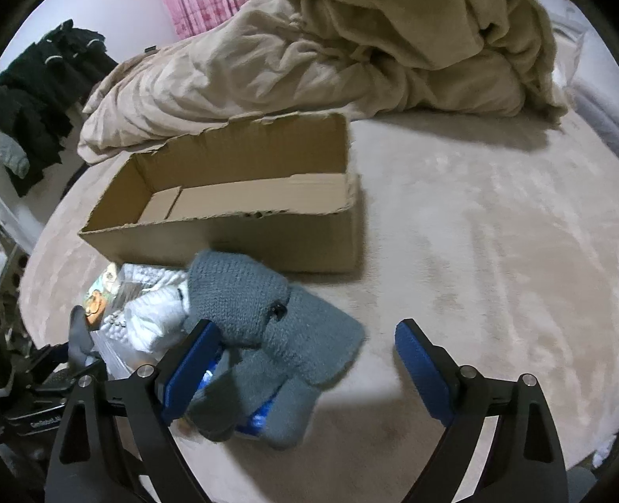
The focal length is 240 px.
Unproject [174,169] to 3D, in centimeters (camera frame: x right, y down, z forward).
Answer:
(-15.5, -9.5, 23.9)

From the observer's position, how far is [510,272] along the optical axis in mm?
143

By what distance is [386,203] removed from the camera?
0.204m

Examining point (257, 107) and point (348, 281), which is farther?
point (257, 107)

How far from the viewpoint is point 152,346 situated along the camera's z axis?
0.357 ft

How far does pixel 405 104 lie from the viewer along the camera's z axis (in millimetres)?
293

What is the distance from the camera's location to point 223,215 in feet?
0.402

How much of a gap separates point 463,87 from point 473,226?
0.263m

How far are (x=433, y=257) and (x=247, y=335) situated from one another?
5.47 inches

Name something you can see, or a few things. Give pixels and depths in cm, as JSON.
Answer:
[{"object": "bed", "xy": [488, 232], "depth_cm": 16.8}, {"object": "open cardboard box", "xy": [239, 200], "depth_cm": 23.2}, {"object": "crumpled beige duvet", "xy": [350, 54], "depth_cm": 26.9}]

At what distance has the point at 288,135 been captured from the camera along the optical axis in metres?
0.204

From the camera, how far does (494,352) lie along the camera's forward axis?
0.380 ft

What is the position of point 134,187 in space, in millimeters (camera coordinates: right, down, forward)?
(-212, -78, 232)

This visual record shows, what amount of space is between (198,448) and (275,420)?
81 mm

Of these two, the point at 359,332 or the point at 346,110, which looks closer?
the point at 359,332

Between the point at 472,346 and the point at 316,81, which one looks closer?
the point at 472,346

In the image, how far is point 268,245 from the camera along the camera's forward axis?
0.476 ft

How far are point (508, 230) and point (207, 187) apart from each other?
1.023 feet
